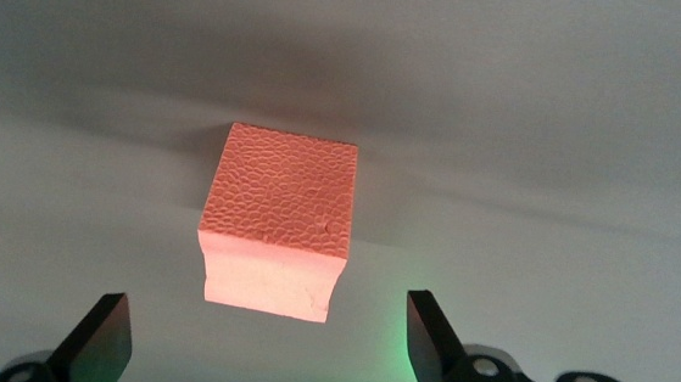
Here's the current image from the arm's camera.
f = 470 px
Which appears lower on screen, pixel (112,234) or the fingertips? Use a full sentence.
The fingertips are lower in the image.
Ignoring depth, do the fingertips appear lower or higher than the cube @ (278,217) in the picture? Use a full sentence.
In the picture, the fingertips appear lower than the cube @ (278,217).
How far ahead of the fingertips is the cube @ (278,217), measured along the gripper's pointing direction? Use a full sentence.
Projected onto the approach axis, the distance from the fingertips to the cube @ (278,217) comes to 3.2 centimeters.
